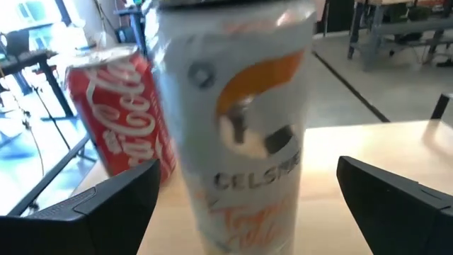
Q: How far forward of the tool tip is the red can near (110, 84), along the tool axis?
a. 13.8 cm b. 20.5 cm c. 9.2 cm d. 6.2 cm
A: d. 6.2 cm
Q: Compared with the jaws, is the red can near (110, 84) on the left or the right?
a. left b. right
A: a. left
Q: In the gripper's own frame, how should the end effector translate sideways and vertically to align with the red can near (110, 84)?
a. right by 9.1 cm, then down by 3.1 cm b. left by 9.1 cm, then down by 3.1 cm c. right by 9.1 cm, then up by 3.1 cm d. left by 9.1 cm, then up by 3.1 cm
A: d. left by 9.1 cm, then up by 3.1 cm
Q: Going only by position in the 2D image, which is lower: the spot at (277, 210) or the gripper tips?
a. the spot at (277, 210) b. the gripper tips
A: a. the spot at (277, 210)
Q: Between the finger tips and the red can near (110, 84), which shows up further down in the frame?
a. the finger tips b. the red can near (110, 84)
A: a. the finger tips
